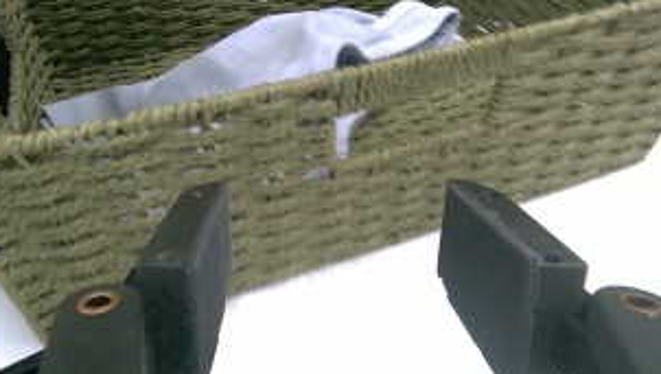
Seen from the camera, the cloth at x=287, y=55 lies at a depth of 30.9 centimetres.
Seen from the camera, the spot at x=546, y=68 lies at a depth of 22.5 centimetres.
Seen from the camera, the spot at x=648, y=274 lies at a depth of 26.6 centimetres.
